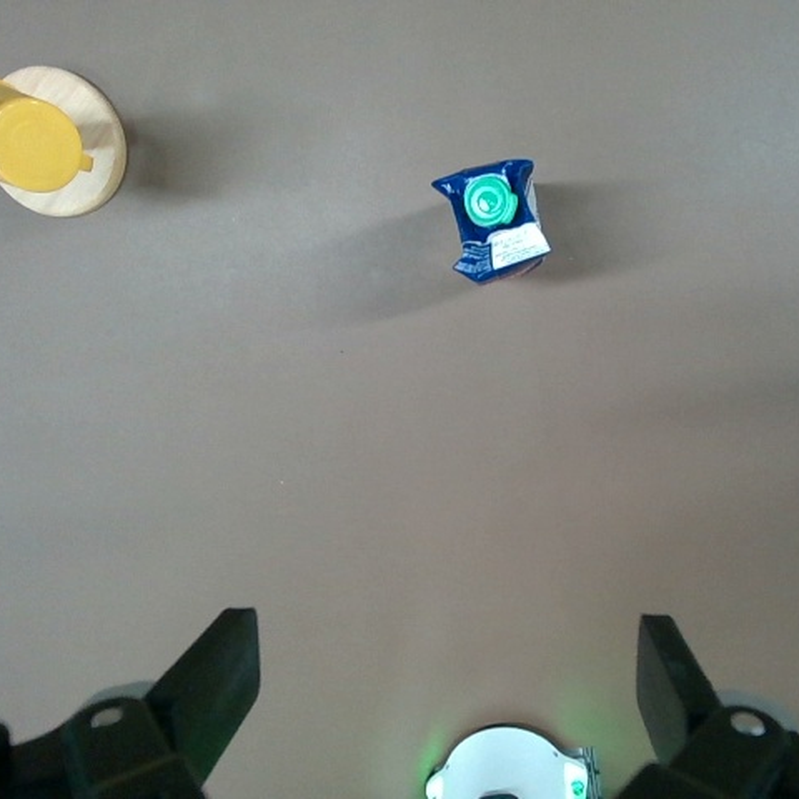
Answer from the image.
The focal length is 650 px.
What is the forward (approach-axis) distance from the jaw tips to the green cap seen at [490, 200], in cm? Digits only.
27.3
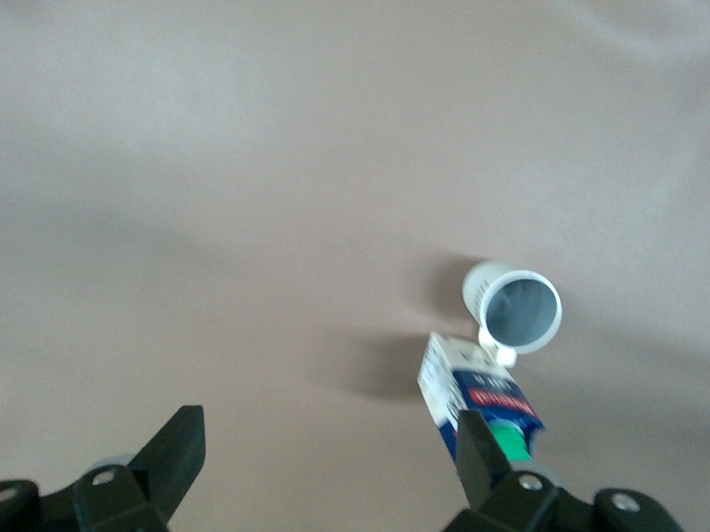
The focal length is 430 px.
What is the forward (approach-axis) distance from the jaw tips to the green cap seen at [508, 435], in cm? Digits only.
18.9
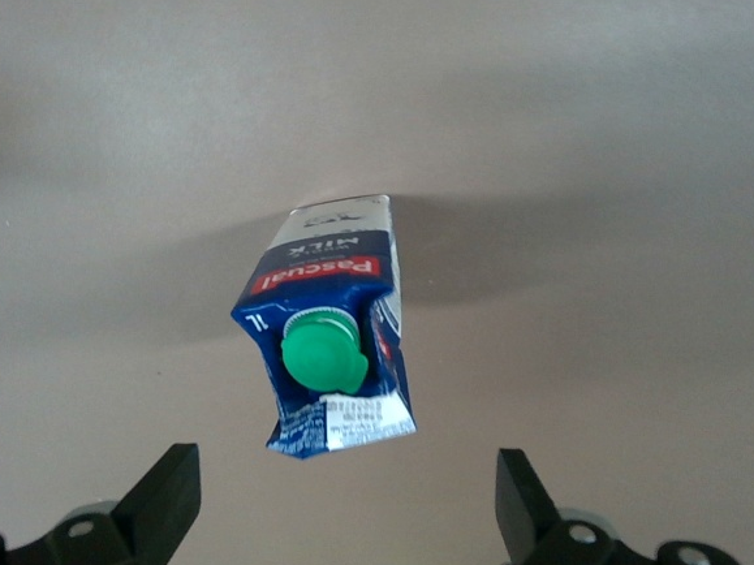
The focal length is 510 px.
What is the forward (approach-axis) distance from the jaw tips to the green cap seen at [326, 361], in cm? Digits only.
3.8
